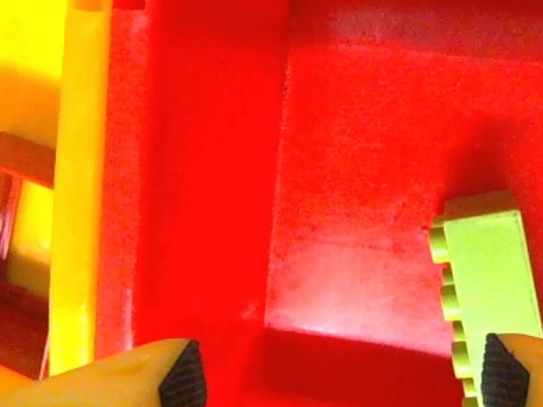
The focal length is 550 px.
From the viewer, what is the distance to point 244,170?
0.152 meters

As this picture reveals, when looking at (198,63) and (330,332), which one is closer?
(198,63)

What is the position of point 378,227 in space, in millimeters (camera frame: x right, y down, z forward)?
(34, 8, 171)

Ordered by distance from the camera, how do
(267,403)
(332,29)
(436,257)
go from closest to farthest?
(436,257), (332,29), (267,403)

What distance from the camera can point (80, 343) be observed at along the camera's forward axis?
0.119m

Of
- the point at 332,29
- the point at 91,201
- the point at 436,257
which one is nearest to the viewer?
the point at 91,201

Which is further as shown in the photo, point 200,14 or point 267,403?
point 267,403

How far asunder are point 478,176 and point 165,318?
9.6 centimetres

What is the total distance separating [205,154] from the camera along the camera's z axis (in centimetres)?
12.8

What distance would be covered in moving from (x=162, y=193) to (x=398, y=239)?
0.084 meters

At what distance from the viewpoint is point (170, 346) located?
9.0cm

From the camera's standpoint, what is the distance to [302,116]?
6.77 inches

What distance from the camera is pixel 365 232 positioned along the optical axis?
173 mm

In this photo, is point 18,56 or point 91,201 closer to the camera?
point 91,201

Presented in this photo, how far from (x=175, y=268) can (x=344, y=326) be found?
0.251 ft

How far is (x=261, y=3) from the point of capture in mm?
144

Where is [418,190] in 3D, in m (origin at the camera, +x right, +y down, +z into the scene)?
(0.045, -0.004, 0.164)

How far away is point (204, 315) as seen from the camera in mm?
143

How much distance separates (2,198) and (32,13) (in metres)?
0.067

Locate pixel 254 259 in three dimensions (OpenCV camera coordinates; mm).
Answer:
(-5, 17, 171)

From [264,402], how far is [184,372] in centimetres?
10.3

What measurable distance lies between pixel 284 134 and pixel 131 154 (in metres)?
0.076

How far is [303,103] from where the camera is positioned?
0.171m
